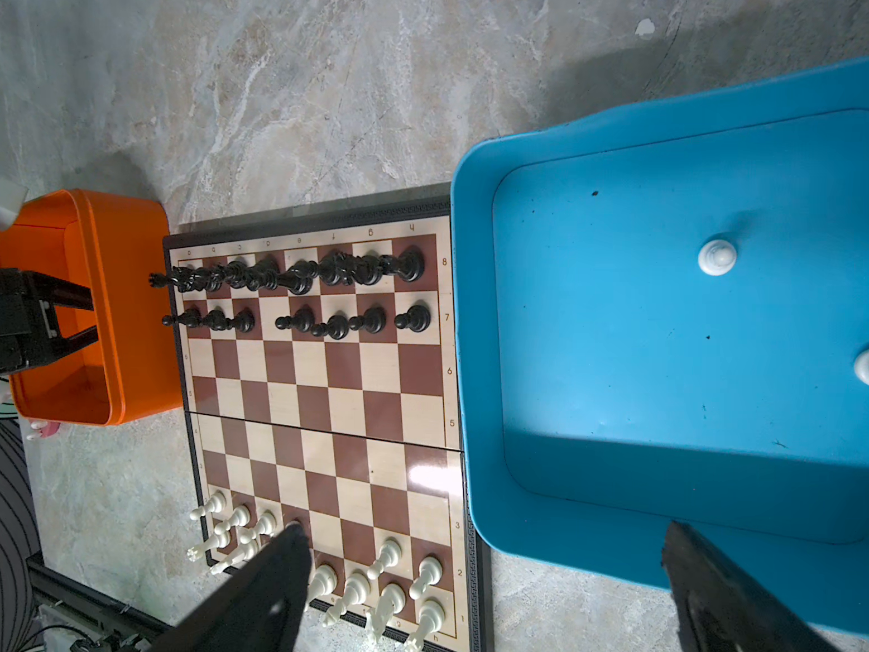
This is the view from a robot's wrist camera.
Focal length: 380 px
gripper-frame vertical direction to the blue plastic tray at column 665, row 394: Down.
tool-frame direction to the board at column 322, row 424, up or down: Down.
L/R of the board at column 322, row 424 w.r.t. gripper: Left.
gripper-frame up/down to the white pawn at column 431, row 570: Down 6.1 inches.
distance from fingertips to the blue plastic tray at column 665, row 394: 5.6 inches.
